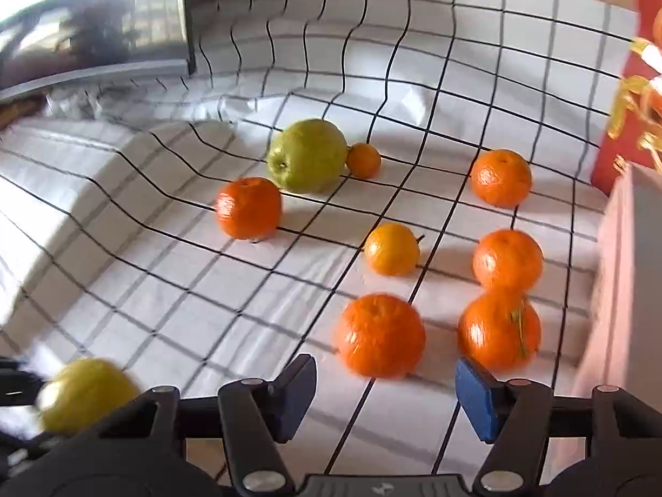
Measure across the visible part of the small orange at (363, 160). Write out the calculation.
True size: about 3.0 cm
Opposite edges: (360, 179), (367, 143)
Apparent size = sqrt((367 - 360)^2 + (179 - 143)^2) = 37 px
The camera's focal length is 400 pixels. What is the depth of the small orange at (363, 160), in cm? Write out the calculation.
Depth = focal length * true size / apparent size = 400 * 3.0 / 37 = 32.4 cm
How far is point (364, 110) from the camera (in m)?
0.338
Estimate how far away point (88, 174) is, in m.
0.292
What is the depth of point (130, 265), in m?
0.270
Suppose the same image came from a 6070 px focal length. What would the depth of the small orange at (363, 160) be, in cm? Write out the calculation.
Depth = focal length * true size / apparent size = 6070 * 3.0 / 37 = 492.2 cm
